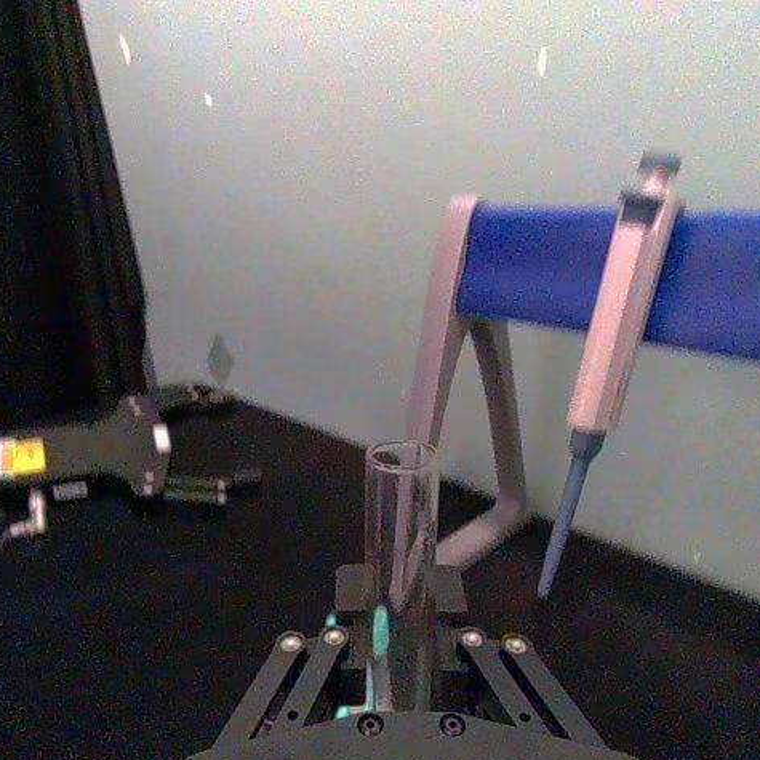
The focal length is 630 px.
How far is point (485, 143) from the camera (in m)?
0.496
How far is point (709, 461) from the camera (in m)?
0.438
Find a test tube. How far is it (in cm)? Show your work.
Position in the image: (402, 615)
Edge pixels: (372, 575), (430, 577)
Apparent size = sqrt((430 - 372)**2 + (577 - 575)**2) = 58 px
Physical size ~ 1.3 cm
Distance = focal length * physical size / apparent size = 630 * 1.3 / 58 = 14.1 cm
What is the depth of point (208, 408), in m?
0.442
